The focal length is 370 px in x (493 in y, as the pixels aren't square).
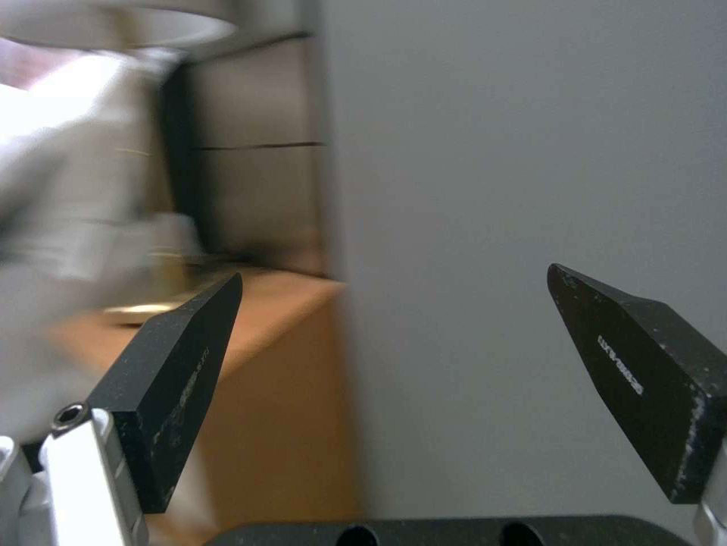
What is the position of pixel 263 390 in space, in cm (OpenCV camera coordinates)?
(-15.2, 13.1, 54.3)

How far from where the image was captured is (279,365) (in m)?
0.572

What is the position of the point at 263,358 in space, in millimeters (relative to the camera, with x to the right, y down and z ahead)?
(-151, 96, 545)

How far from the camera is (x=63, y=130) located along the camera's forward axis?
24.03 inches

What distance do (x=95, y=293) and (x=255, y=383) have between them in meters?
0.401

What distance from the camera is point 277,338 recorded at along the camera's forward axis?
565 mm

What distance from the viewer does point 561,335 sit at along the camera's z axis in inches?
19.18

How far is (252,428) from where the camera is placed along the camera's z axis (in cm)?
53.2

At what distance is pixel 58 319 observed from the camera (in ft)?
2.178

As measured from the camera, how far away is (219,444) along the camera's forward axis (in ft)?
1.616

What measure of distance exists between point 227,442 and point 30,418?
17.16 inches

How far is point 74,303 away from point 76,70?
31.5 centimetres

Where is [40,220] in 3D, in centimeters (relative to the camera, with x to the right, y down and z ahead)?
(-52.6, -6.2, 58.9)

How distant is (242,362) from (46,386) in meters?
0.447

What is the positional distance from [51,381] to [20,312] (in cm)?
11.0

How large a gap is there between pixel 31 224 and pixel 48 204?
3.4 cm

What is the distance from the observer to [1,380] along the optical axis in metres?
0.628

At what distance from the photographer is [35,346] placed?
658 mm
